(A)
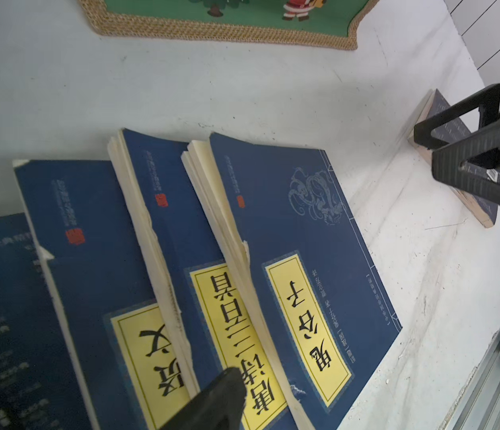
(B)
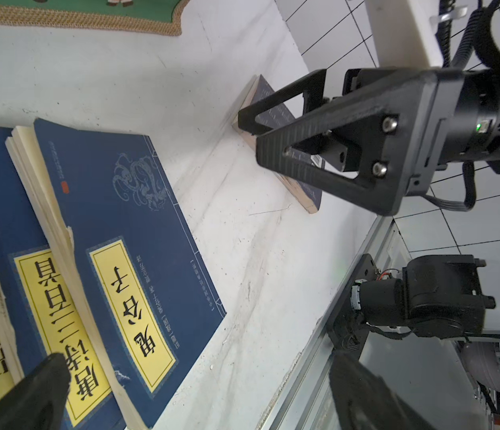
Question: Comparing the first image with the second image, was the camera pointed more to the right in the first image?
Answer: No.

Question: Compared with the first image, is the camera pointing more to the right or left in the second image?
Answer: Right.

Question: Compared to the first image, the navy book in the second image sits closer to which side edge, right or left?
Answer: Left.

